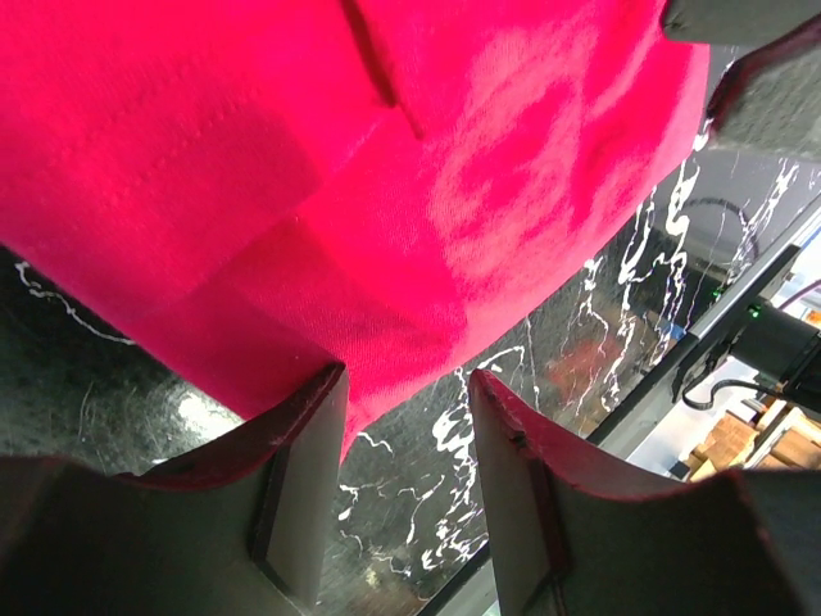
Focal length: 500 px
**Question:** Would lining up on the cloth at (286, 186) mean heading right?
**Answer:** No

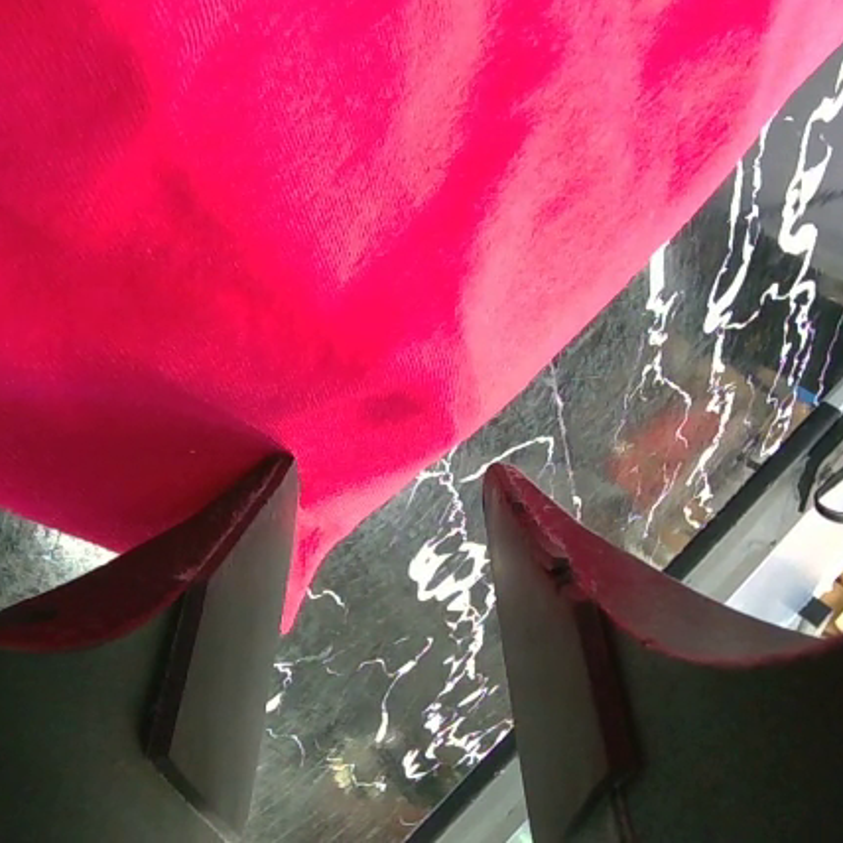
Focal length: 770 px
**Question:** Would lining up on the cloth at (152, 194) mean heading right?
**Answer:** No

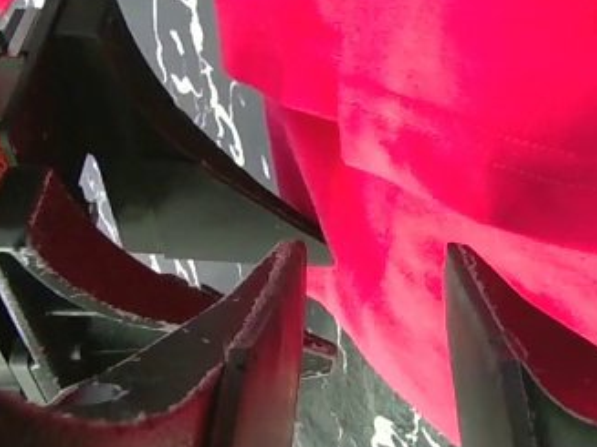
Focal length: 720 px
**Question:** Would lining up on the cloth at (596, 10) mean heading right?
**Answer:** Yes

